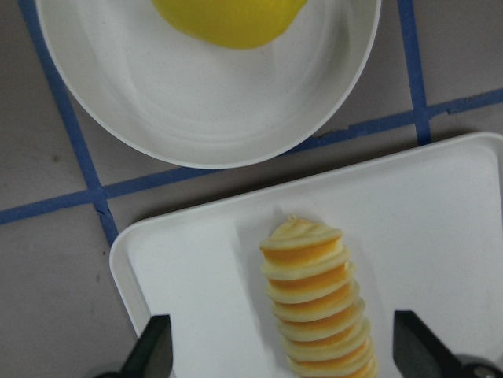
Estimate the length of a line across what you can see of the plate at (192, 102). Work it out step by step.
Real span ≈ 17.4 cm
Edge pixels: (66, 84), (354, 84)
Span in the image = 354 - 66 = 288 px
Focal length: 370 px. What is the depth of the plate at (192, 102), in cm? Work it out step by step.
Distance = focal length · real span / span in the image = 370 · 17.4 / 288 = 22.4 cm
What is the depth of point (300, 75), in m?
0.243
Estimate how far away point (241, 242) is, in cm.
27.9
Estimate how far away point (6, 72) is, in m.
0.242
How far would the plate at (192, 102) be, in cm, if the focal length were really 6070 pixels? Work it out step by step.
Distance = focal length · real span / span in the image = 6070 · 17.4 / 288 = 366.7 cm
